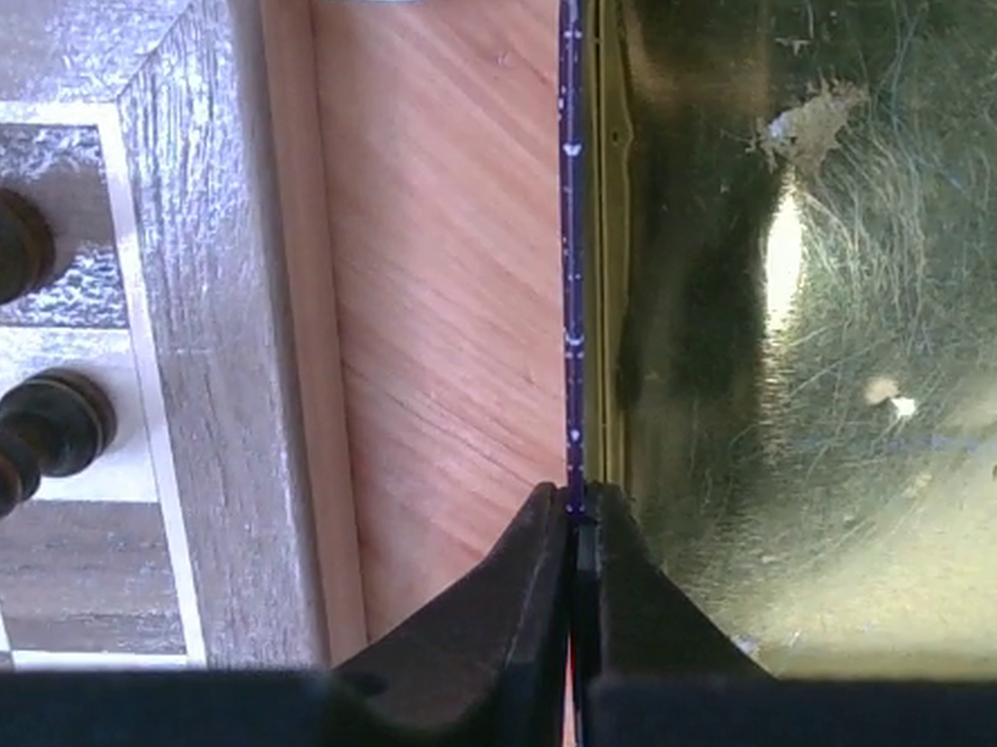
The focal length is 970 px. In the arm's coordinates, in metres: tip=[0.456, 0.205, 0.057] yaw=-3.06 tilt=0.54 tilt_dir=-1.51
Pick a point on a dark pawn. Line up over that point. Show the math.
Dark pawn: at (57, 425)
Going straight down, the gripper lands at: (585, 438)
Error right in the picture ≈ -0.076 m
Error up in the picture ≈ 0.014 m
Picture right, in the arm's axes = (cos(yaw), sin(yaw)) = (cos(-3.06), sin(-3.06)) = (-0.997, -0.082)
Picture up, in the arm's axes = (-sin(yaw), cos(yaw)) = (0.082, -0.997)
Move = error right * picture right + error up * picture up = -0.076 * (-0.997, -0.082) + 0.014 * (0.082, -0.997) = (0.077, -0.008) m
Target = tip + move = (0.456, 0.205) + (0.077, -0.008) = (0.533, 0.197) m
Length of the move = sqrt(0.077^2 + (-0.008)^2) = 0.077 m
Lined up to begin with (within 0.02 m)? 0.077 >= 0.02, so no
